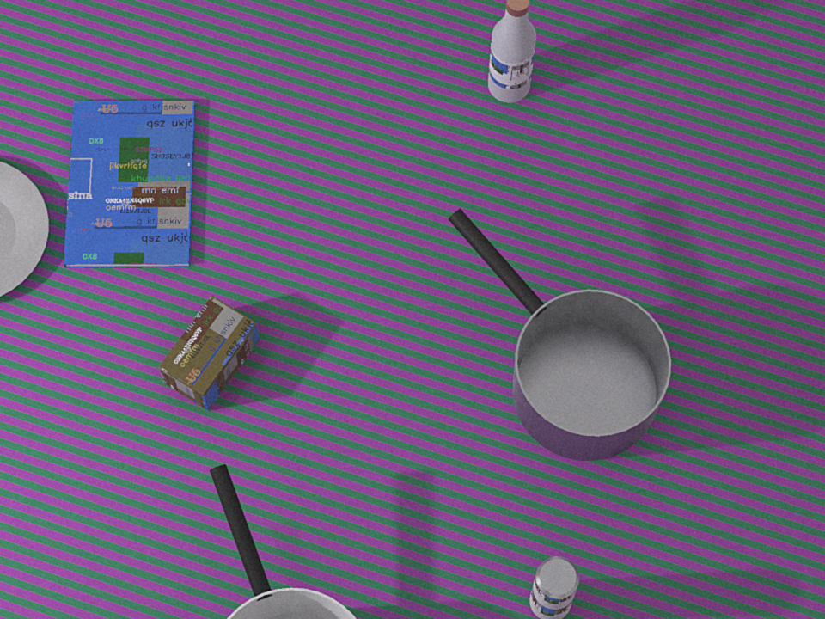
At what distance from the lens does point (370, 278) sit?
274.8cm

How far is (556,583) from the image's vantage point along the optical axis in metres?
2.458

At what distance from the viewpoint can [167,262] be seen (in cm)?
274.1

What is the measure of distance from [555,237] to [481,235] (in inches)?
7.17

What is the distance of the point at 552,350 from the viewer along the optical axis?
2.707 m

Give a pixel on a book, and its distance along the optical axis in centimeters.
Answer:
(130, 184), 278.4 centimeters

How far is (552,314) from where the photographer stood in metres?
2.656

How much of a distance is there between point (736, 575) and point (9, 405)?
0.979 metres

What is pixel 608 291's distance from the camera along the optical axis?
103.12 inches

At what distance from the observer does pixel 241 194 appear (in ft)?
9.163

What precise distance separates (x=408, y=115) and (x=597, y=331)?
1.356ft

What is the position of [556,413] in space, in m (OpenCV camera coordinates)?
(0.191, 0.137, 2.675)

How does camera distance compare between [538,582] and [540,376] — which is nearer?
[538,582]

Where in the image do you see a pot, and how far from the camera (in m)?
(581, 364), 2.701 m

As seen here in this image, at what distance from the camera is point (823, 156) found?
2.820 meters

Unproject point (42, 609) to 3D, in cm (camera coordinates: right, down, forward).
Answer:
(-47.2, 38.2, 257.8)

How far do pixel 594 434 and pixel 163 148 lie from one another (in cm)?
73.6

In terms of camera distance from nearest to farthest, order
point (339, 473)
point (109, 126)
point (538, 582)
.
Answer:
point (538, 582) < point (339, 473) < point (109, 126)

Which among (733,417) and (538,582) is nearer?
(538,582)
